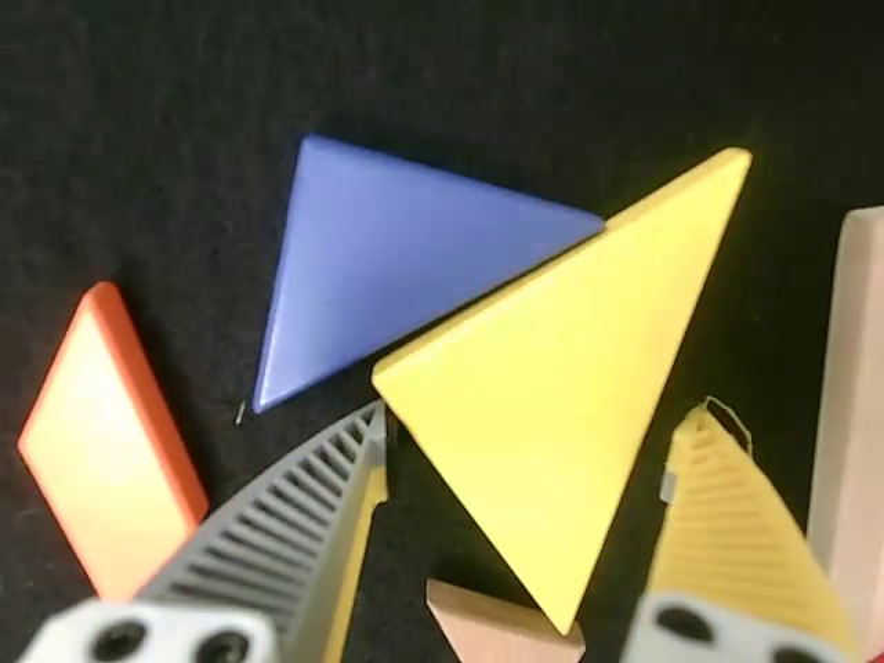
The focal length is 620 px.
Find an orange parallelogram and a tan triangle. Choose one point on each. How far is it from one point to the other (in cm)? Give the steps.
Orange parallelogram: at (97, 442), depth ≈ 11.5 cm
Tan triangle: at (497, 640), depth ≈ 13.0 cm
Difference in the image plane ≈ 8.7 cm
Depth difference = 13.0 - 11.5 = 1.5 cm
Straight-line distance = √(difference in the image plane² + depth difference²) = √(8.7² + 1.5²) = 8.8 cm
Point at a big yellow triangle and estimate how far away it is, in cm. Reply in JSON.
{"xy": [594, 347], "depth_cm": 11.0}
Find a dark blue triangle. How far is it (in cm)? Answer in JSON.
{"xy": [375, 254], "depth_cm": 10.2}
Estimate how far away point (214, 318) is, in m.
0.12
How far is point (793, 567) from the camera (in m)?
0.08
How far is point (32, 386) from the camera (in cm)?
12.1
